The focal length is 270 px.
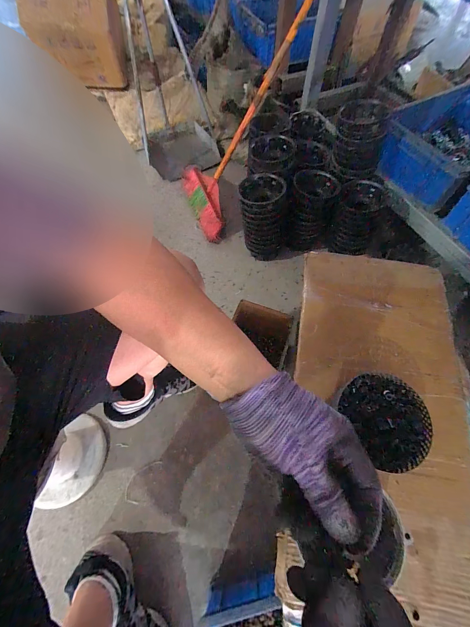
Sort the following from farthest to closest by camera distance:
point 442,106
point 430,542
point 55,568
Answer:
point 442,106, point 55,568, point 430,542

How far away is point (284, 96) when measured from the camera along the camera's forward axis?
122.8 cm

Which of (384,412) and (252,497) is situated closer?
(384,412)

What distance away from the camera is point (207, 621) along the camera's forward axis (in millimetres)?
480

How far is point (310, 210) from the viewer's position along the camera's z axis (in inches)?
30.69

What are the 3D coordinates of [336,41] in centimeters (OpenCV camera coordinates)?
(44.7, -119.3, 111.1)

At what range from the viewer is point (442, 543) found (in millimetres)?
380

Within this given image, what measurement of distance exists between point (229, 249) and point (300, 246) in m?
0.250

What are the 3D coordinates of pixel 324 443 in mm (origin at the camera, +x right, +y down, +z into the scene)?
(71, 101, 217)

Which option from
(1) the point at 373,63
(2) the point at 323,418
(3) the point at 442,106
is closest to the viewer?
(2) the point at 323,418

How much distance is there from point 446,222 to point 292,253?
439 mm

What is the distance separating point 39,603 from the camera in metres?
0.348

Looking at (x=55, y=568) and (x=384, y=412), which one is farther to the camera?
(x=55, y=568)

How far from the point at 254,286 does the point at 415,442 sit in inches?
24.58

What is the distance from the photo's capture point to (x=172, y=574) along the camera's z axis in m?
0.619

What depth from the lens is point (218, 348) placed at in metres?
0.254

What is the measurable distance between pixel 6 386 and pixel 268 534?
1.986 ft

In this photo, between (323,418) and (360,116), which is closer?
(323,418)

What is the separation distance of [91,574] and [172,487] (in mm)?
194

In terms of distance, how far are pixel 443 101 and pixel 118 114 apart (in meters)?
1.446

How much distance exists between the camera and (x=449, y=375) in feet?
1.490

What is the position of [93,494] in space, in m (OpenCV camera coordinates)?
(-0.333, 0.427, 0.684)

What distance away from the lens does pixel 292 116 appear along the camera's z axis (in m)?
0.963
